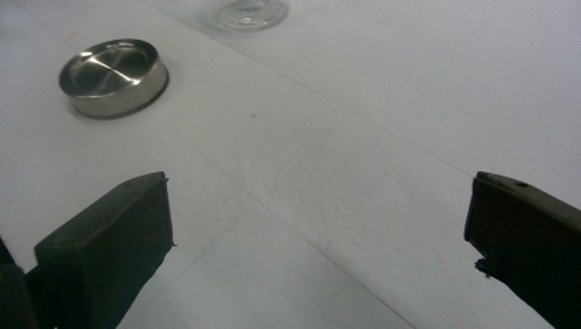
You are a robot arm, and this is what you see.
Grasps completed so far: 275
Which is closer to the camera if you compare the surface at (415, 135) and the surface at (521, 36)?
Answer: The surface at (415, 135)
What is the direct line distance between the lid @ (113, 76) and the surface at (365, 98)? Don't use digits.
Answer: Eighteen centimetres
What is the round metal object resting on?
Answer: The white surface
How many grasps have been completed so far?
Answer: 275 grasps
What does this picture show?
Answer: It shows a gripper's two dark fingers over a white surface that holds a round metal object and a clear object only partly in view.
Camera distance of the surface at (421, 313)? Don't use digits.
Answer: Fourteen centimetres
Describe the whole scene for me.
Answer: A white surface with thin lines across it fills most of the view. A round, shiny metal object sits toward the upper left, and part of a clear, rounded object shows at the top edge. Two dark gripper fingers reach in from the left and right sides.
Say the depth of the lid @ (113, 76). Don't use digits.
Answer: Twenty-one centimetres
